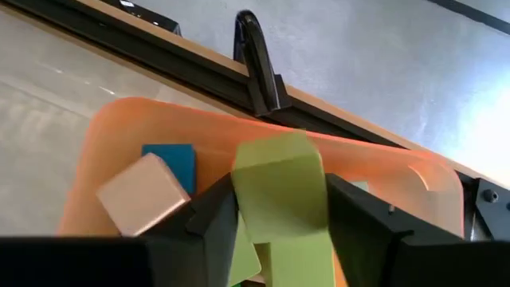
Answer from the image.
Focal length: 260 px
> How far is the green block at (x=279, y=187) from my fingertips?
0.8 in.
